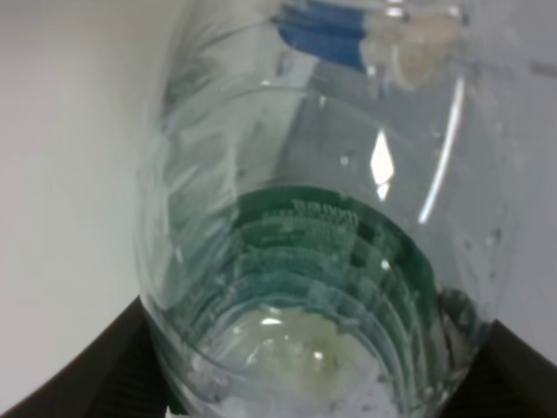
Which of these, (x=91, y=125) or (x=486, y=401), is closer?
(x=486, y=401)

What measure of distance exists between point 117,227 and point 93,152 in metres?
0.038

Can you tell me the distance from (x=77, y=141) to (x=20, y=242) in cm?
4.2

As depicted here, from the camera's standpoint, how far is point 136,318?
104mm

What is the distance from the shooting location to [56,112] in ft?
0.664

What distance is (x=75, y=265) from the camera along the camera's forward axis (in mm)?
230

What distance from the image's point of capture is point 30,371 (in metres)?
0.223

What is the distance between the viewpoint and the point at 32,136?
0.646 ft

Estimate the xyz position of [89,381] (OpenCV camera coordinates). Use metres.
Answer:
(-0.028, 0.026, 0.085)

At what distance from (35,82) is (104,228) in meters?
0.069

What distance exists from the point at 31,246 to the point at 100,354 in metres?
0.134

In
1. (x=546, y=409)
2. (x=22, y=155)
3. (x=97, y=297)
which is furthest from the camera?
(x=97, y=297)

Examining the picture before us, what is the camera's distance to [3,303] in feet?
0.676

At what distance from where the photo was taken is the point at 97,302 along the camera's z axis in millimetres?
245

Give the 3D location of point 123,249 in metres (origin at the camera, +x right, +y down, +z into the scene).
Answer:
(-0.069, 0.018, 0.250)

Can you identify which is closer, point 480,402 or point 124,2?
point 480,402

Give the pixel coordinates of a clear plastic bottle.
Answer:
(327, 214)

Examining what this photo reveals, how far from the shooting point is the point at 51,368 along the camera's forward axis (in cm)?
23.2
